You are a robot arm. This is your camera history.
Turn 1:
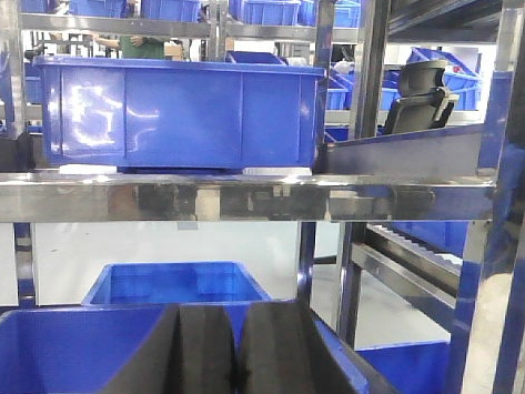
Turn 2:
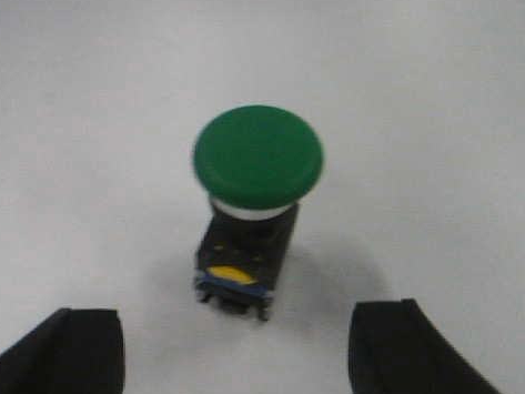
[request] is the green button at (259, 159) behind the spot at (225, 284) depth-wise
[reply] No
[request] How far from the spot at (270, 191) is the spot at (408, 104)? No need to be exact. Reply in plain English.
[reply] It comes to 155 mm.
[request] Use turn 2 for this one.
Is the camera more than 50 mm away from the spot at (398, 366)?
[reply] Yes
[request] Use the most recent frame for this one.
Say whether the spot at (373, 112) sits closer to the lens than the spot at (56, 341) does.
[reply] No
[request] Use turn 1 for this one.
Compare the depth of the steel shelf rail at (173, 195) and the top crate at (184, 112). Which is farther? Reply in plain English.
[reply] I'd go with the top crate.
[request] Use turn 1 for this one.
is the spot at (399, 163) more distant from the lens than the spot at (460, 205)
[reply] Yes
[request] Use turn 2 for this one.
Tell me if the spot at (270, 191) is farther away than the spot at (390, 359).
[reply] Yes
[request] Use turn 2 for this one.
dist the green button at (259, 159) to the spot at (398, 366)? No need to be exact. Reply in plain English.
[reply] 80 mm
